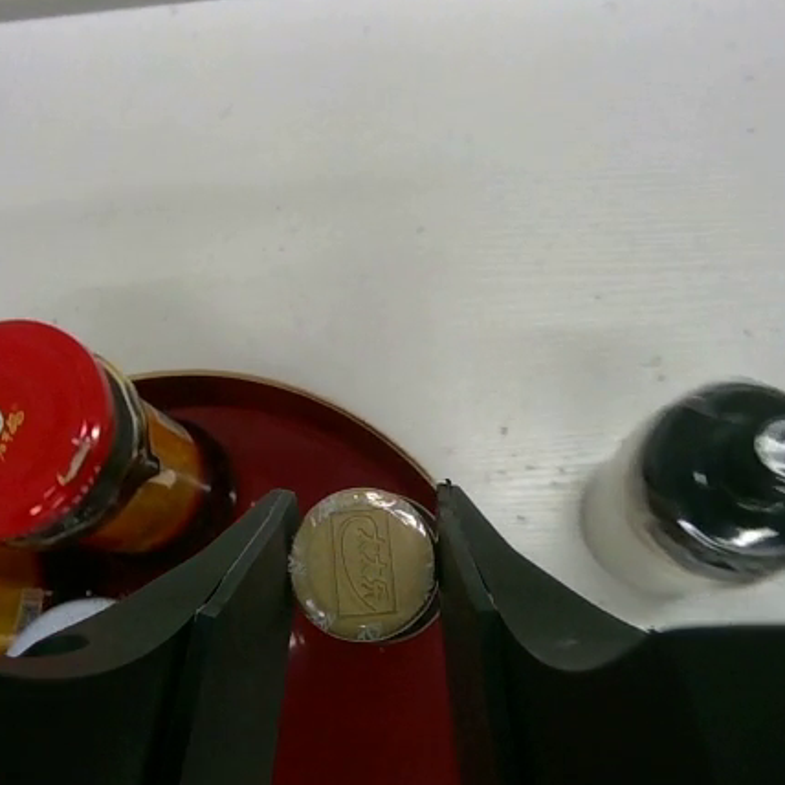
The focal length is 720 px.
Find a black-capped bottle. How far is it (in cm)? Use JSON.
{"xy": [723, 492], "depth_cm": 20.2}
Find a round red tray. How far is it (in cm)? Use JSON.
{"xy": [364, 776], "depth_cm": 29.6}
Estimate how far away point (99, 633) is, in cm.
7.8
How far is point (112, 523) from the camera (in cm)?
23.8
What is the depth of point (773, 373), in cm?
32.8
